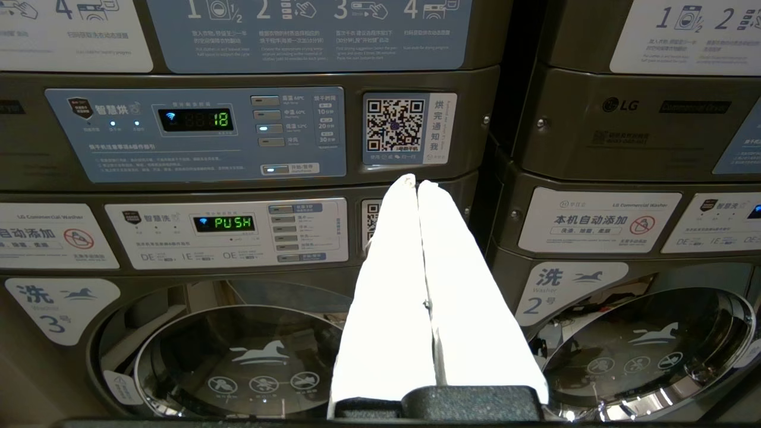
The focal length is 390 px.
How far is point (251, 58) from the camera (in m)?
0.36
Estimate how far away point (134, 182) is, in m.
0.42
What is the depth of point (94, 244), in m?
0.48
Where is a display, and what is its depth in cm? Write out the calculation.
Position in the image: (181, 119)
Endpoints: (161, 120), (231, 119)
Size in the image = sqrt((231 - 161)^2 + (120 - 119)^2) = 70 px
Physical size ≈ 6.8 cm
Distance from the camera = focal length * physical size / size in the image = 390 * 6.8 / 70 = 37.9 cm
